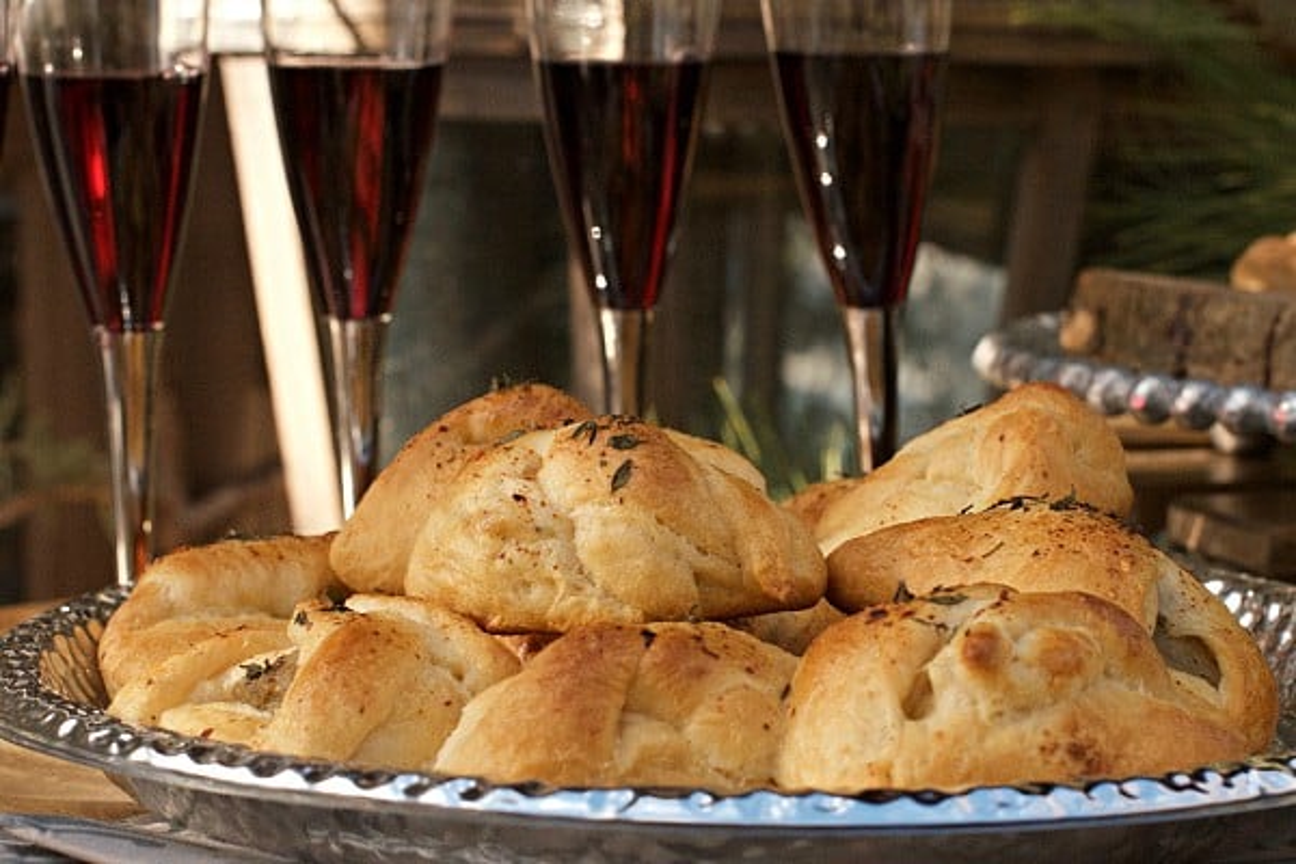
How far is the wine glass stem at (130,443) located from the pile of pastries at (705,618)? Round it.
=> About 27 centimetres
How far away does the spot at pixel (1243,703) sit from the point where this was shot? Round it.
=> About 78 centimetres
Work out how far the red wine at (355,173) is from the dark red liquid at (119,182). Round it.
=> About 7 centimetres
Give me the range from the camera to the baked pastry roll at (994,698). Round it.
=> About 74 centimetres
